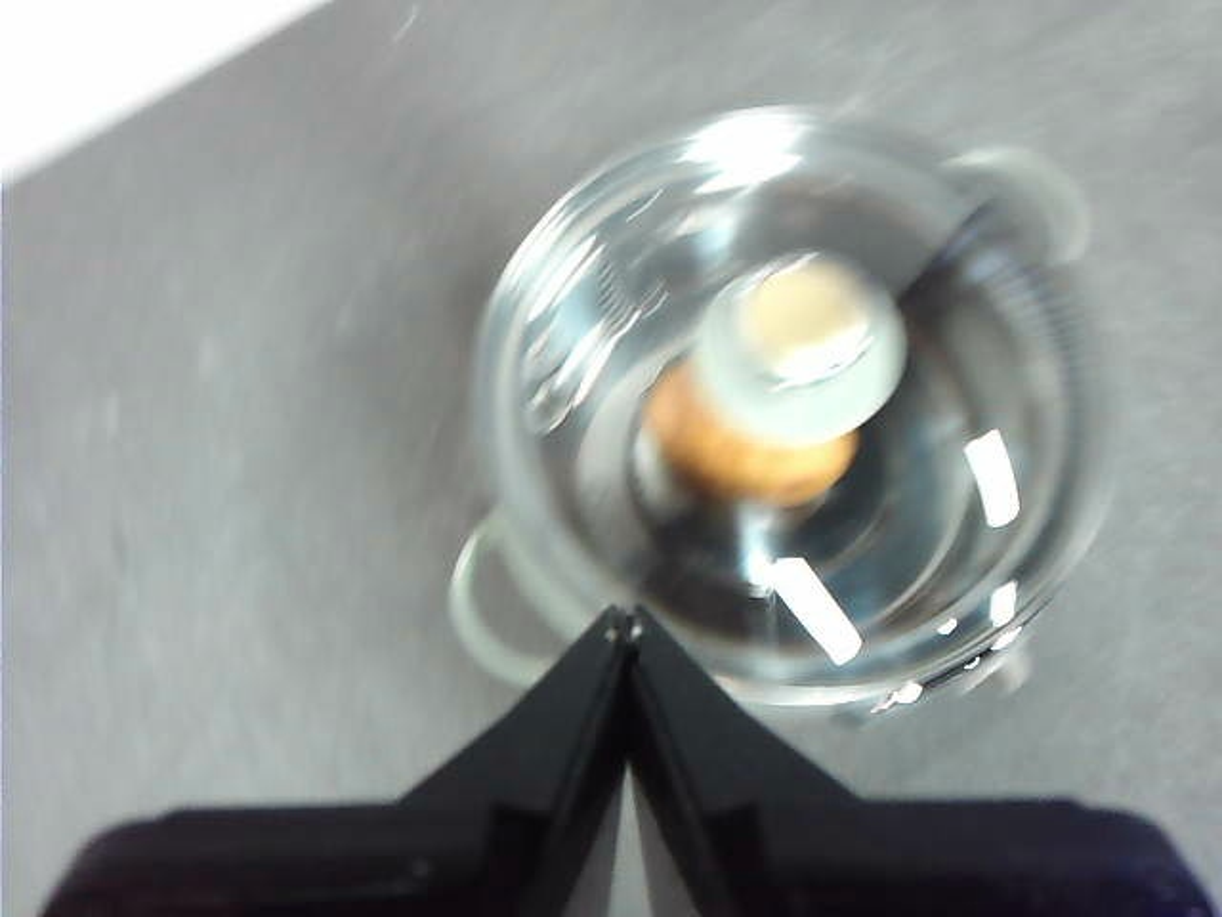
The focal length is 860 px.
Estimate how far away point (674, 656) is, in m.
0.111
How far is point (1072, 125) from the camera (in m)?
0.515
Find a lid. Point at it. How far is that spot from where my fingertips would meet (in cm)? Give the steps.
Where the fingertips would meet: pixel (624, 634), depth ≈ 13.3 cm
Lid: pixel (940, 377), depth ≈ 42.1 cm
Ahead = object depth - fingertip depth = 42.1 - 13.3 = 28.8 cm
Right of the fingertips ≈ 15.3 cm
Down from the fingertips ≈ -6.7 cm
Straight-line distance = √(ahead² + right² + down²) = √(28.8² + 15.3² + (-6.7)²) = 33.3 cm
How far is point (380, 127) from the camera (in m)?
0.552
